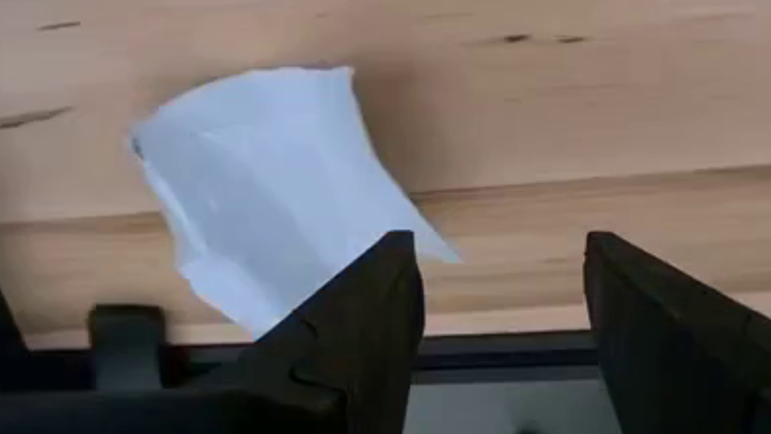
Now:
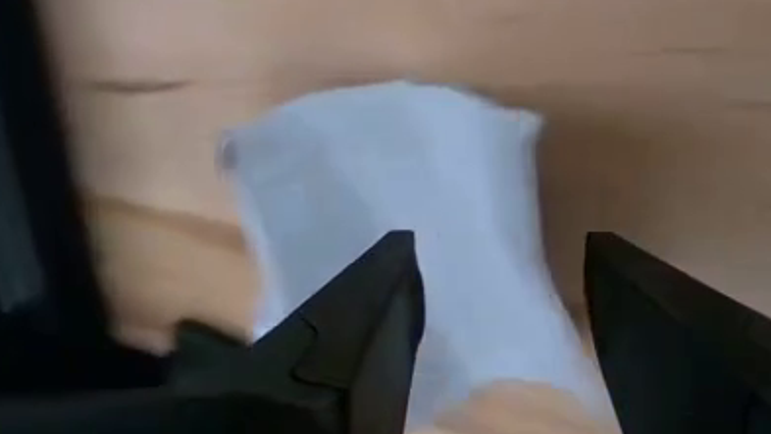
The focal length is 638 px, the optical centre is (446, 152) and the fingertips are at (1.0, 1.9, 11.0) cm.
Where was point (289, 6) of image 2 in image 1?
[151, 33]
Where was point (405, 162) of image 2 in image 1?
[269, 125]
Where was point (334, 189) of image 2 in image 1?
[219, 155]
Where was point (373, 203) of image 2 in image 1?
[252, 161]
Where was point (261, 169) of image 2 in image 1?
[164, 155]
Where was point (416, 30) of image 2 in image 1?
[253, 35]
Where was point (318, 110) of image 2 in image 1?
[197, 101]
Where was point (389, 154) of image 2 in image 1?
[257, 122]
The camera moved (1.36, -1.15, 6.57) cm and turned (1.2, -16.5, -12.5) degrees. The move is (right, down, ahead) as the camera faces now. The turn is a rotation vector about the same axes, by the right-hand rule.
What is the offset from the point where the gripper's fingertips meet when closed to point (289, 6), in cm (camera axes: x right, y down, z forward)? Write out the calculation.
In image 1: (151, 33)
Lens distortion: small
Corrected for the turn = (151, 33) rotated by (-1.2, 16.5, 12.5) degrees = (380, 18)
Disparity in x = 380 - 289 = 91 px
Pixels from centre = 380 - 446 = -66 px
Depth = (focal length * move right - pixels from centre * move ahead) / disparity = (638 * 1.36 - (-66) * 6.57) / 91 = (867.68 - (-433.62)) / 91 = 1301.3 / 91 = 14.3 cm
Right of the camera = (x - centre x) * depth / focal length = (289 - 446) * 14.3 / 638 = -3.5 cm
Down from the camera = (y - centre y) * depth / focal length = (6 - 152) * 14.3 / 638 = -3.3 cm
From the fingertips = (right, down, depth) - fingertips = (-3.5, -3.3, 14.3) - (1.0, 1.9, 11.0) = (-4.5, -5.2, 3.3) cm
Is that point where the fingertips would close? no
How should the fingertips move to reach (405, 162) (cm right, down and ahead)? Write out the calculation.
In image 1: (269, 125)
Lens distortion: small
Corrected for the turn = (269, 125) rotated by (-1.2, 16.5, 12.5) degrees = (464, 122)
Disparity in x = 464 - 405 = 59 px
Pixels from centre = 464 - 446 = 18 px
Depth = (focal length * move right - pixels from centre * move ahead) / disparity = (638 * 1.36 - 18 * 6.57) / 59 = (867.68 - 118.26) / 59 = 749.42 / 59 = 12.7 cm
Right of the camera = (x - centre x) * depth / focal length = (405 - 446) * 12.7 / 638 = -0.8 cm
Down from the camera = (y - centre y) * depth / focal length = (162 - 152) * 12.7 / 638 = 0.2 cm
From the fingertips = (right, down, depth) - fingertips = (-0.8, 0.2, 12.7) - (1.0, 1.9, 11.0) = (-1.8, -1.7, 1.7) cm
Is that point where the fingertips would close? no
